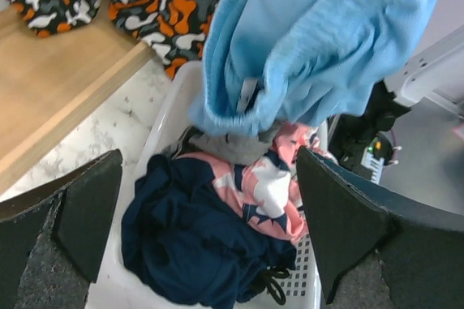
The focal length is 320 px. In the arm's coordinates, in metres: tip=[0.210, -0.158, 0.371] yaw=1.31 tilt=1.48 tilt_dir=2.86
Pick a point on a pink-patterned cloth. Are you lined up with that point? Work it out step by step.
Pink-patterned cloth: at (259, 190)
Where the gripper would land if lowered straight down: (166, 248)
Offset right in the picture ≈ 0.104 m
Offset up in the picture ≈ 0.068 m
Picture right, in the arm's axes = (cos(yaw), sin(yaw)) = (cos(1.31), sin(1.31)) = (0.258, 0.966)
Picture up, in the arm's axes = (-sin(yaw), cos(yaw)) = (-0.966, 0.258)
Move = offset right · picture right + offset up · picture up = 0.104 · (0.258, 0.966) + 0.068 · (-0.966, 0.258) = (-0.039, 0.118) m
Goal = tip + move = (0.210, -0.158) + (-0.039, 0.118) = (0.171, -0.040) m
Length of the move = √((-0.039)² + 0.118²) = 0.124 m
Lined up (within 0.02 m)? 0.124 ≥ 0.02, so no
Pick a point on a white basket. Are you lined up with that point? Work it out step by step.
White basket: at (168, 130)
Where the gripper would land if lowered straight down: (166, 248)
Offset right in the picture ≈ -0.004 m
Offset up in the picture ≈ 0.181 m
Picture right, in the arm's axes = (cos(yaw), sin(yaw)) = (cos(1.31), sin(1.31)) = (0.258, 0.966)
Picture up, in the arm's axes = (-sin(yaw), cos(yaw)) = (-0.966, 0.258)
Move = offset right · picture right + offset up · picture up = -0.004 · (0.258, 0.966) + 0.181 · (-0.966, 0.258) = (-0.176, 0.043) m
Goal = tip + move = (0.210, -0.158) + (-0.176, 0.043) = (0.034, -0.115) m
Length of the move = √((-0.176)² + 0.043²) = 0.181 m
Lined up (within 0.02 m)? 0.181 ≥ 0.02, so no
